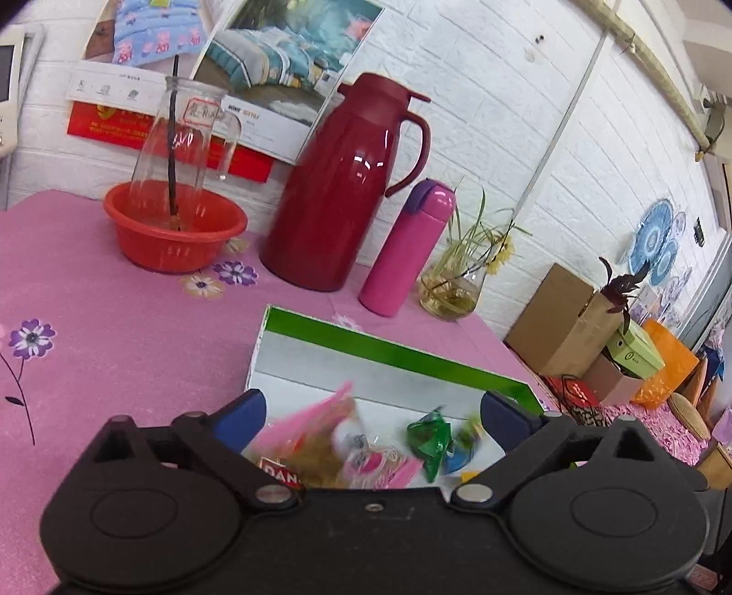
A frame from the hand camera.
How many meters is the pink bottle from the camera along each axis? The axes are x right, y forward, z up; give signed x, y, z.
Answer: (0.068, 0.416, 0.132)
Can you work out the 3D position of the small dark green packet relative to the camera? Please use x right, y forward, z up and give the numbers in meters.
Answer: (0.045, 0.270, -0.103)
